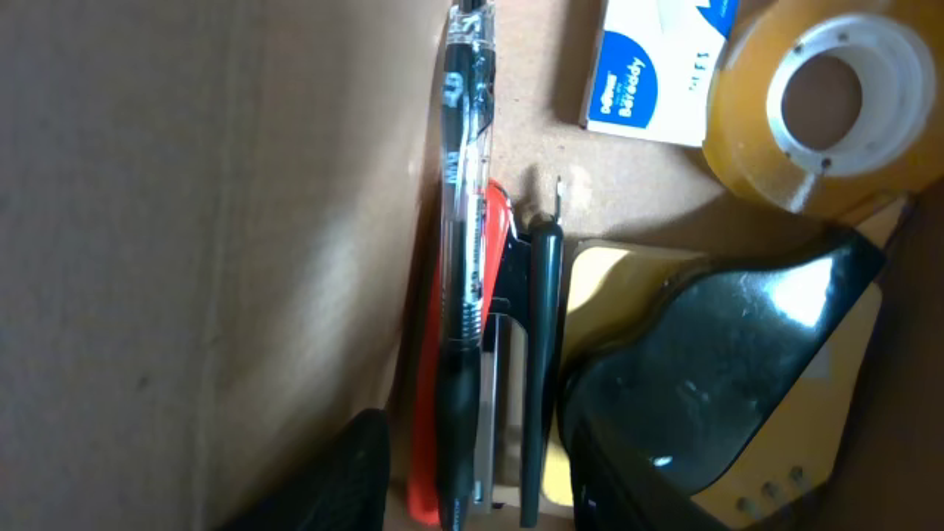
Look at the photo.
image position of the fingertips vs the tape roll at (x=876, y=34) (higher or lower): lower
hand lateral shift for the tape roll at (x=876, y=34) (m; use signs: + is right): +0.094
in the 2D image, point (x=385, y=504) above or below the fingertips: below
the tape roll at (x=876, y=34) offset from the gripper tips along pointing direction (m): 0.053
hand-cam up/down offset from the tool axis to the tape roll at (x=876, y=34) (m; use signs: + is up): +0.072
